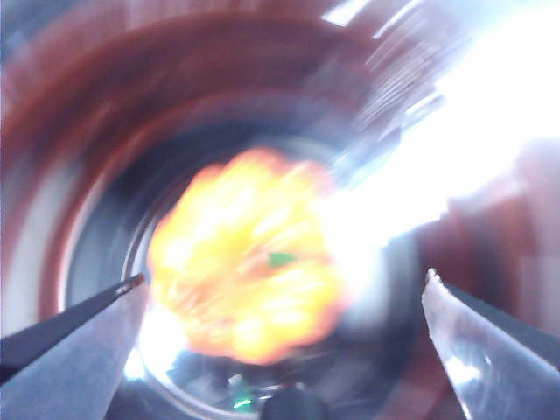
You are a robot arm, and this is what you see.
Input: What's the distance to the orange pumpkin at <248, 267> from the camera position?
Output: 137 millimeters
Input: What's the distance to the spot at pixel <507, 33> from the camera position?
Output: 143 millimeters
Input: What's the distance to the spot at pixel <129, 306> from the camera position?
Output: 112 millimeters
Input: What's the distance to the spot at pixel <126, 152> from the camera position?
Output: 200 millimeters
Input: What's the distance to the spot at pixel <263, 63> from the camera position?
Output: 186 millimeters
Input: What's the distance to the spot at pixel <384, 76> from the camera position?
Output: 173 millimeters
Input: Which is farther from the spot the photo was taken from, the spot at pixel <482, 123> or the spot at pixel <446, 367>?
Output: The spot at pixel <482, 123>
